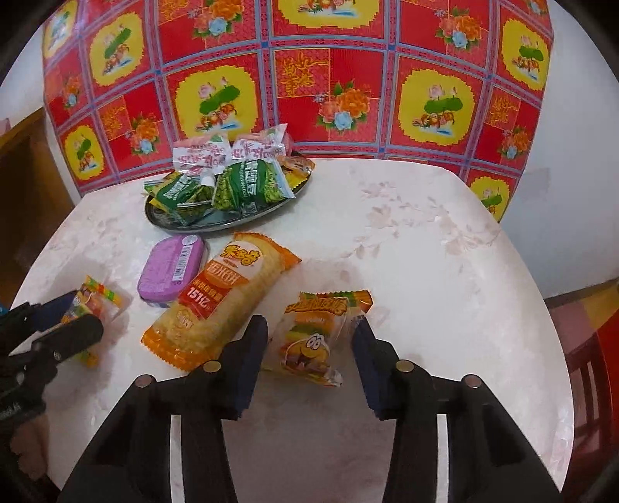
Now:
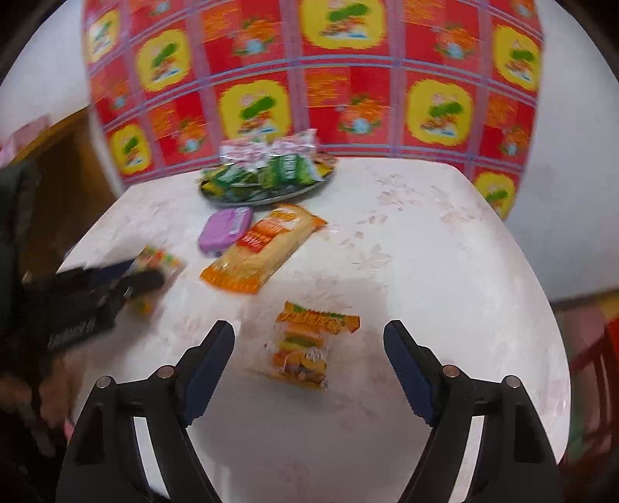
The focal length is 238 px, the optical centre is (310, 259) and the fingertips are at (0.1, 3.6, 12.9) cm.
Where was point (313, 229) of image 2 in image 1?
[282, 271]
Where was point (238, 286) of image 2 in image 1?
[187, 361]
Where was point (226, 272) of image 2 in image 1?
[170, 340]
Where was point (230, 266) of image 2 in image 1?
[174, 333]
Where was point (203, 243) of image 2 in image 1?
[143, 291]
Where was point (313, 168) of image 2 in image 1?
[282, 178]
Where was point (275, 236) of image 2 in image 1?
[229, 290]
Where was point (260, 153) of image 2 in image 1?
[220, 155]
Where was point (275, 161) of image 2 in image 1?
[233, 171]
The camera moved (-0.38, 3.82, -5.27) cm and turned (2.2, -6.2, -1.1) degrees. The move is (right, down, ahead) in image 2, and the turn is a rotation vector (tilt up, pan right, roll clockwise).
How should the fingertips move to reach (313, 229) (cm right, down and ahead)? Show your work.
Match in image 1: (282, 271)
Lens distortion: small
With the camera's turn undone = (282, 271) rotated by (-2.2, 6.2, 1.1) degrees = (308, 280)
Disparity in y = 280 − 229 = 51 px
Pixels from centre = 280 − 259 = 21 px
Depth = (focal length × move down − pixels from centre × move ahead) ÷ disparity = (238 × 3.82 − 21 × (-5.27)) ÷ 51 = (909.16 − (-110.67)) ÷ 51 = 1019.83 ÷ 51 = 20.0 cm
Right of the camera = (x − centre x) × depth ÷ focal length = (313 − 310) × 20.0 ÷ 238 = 0.3 cm
Down from the camera = (y − centre y) × depth ÷ focal length = (229 − 259) × 20.0 ÷ 238 = -2.5 cm
Offset = (right, down, depth) − fingertips = (0.3, -2.5, 20.0) − (0.1, 3.6, 12.9) = (0.2, -6.1, 7.1) cm
Between the fingers? no
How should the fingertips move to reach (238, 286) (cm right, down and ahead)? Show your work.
Match in image 1: (187, 361)
Lens distortion: too large to triangulate
Estimated depth ≈ 16.3 cm
Right of the camera ≈ -5.1 cm
Down from the camera ≈ 1.9 cm
Offset = (right, down, depth) − fingertips = (-5.1, 1.9, 16.3) − (0.1, 3.6, 12.9) = (-5.2, -1.7, 3.4) cm
Between the fingers? no
